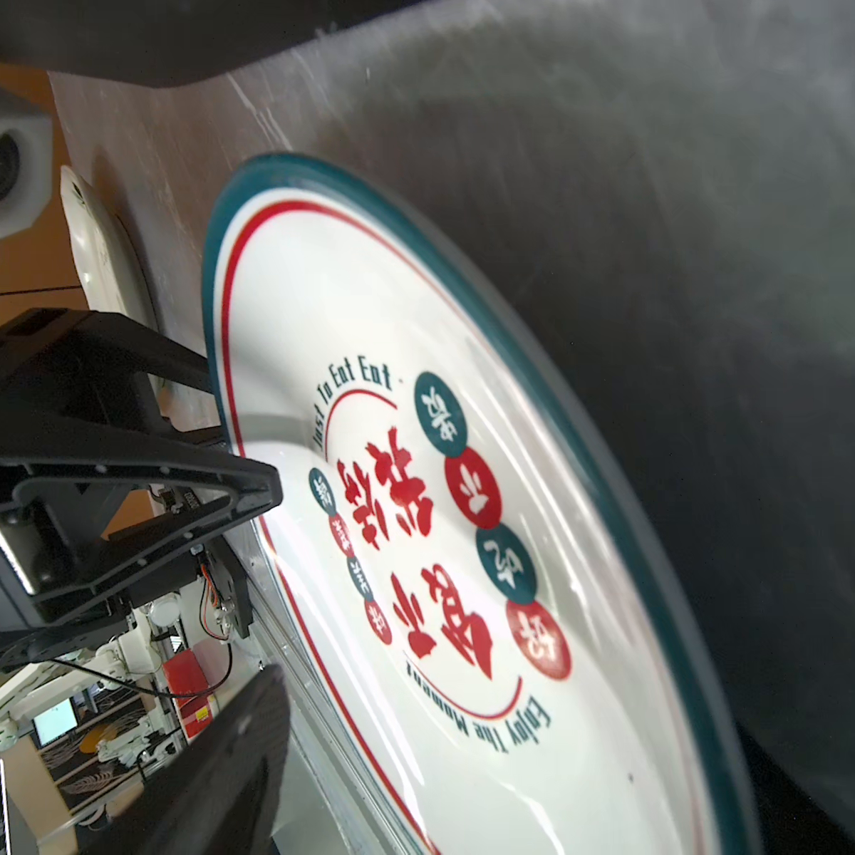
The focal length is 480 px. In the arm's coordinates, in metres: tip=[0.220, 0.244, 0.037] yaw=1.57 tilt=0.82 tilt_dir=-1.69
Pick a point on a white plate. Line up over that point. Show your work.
White plate: pixel (479, 583)
Where the gripper would land: (535, 639)
Offset right in the picture ≈ -0.020 m
Offset up in the picture ≈ 0.002 m
Picture right, in the arm's axes = (cos(yaw), sin(yaw)) = (cos(1.57), sin(1.57)) = (0.001, 1.000)
Picture up, in the arm's axes = (-sin(yaw), cos(yaw)) = (-1.000, 0.001)
Move = offset right × picture right + offset up × picture up = -0.020 × (0.001, 1.000) + 0.002 × (-1.000, 0.001) = (-0.002, -0.020) m
Target = tip + move = (0.220, 0.244) + (-0.002, -0.020) = (0.218, 0.224) m
Length of the move = √((-0.002)² + (-0.020)²) = 0.02010 m
Lined up before moving (within 0.02 m)? 0.02010 ≥ 0.02, so no
